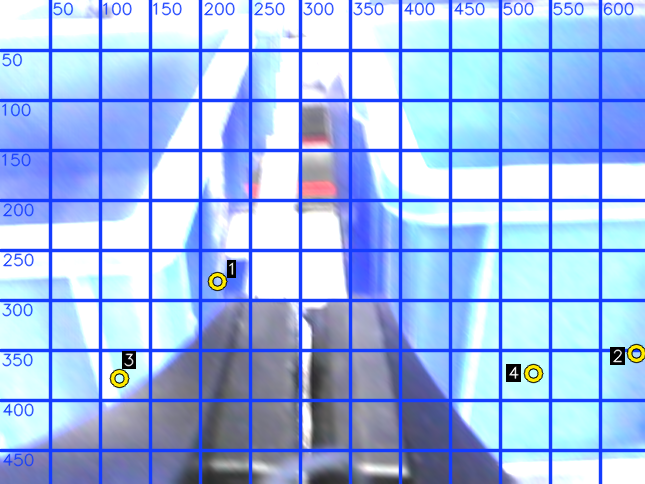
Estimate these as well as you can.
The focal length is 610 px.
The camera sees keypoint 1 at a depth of 44 cm.
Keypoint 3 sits 28 cm from the camera.
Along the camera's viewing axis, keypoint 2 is 30 cm out.
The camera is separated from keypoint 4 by 31 cm.
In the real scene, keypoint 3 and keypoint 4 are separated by 19 cm, point to point.
